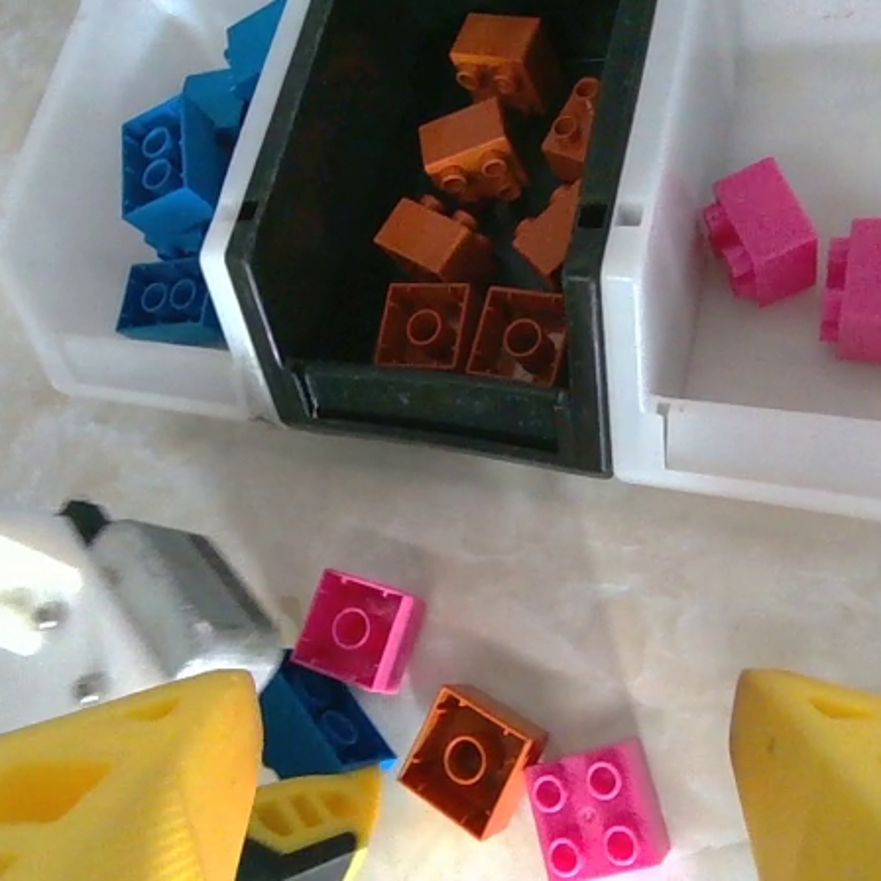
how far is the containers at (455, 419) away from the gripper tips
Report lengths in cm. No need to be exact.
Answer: 15 centimetres
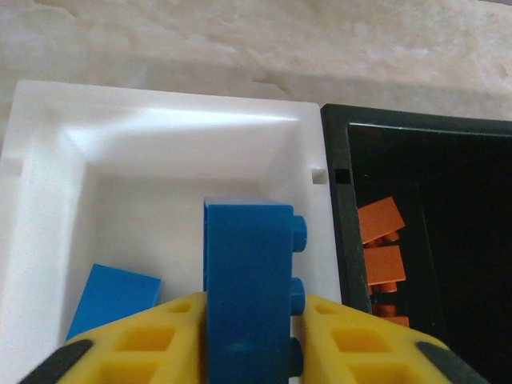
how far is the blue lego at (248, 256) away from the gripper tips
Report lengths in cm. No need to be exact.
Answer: 3 centimetres
